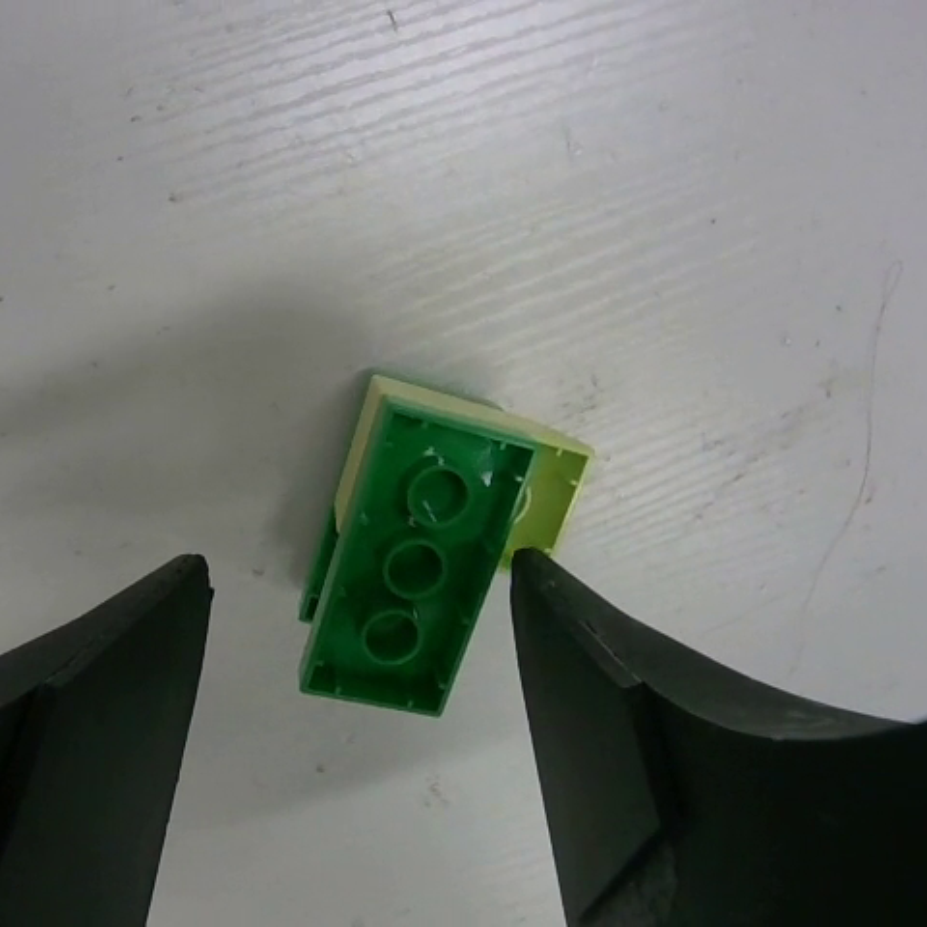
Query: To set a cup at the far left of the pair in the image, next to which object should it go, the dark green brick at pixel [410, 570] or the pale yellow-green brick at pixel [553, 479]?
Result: The dark green brick
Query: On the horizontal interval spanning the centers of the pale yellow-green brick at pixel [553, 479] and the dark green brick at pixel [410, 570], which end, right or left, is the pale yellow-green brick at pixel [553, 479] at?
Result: Right
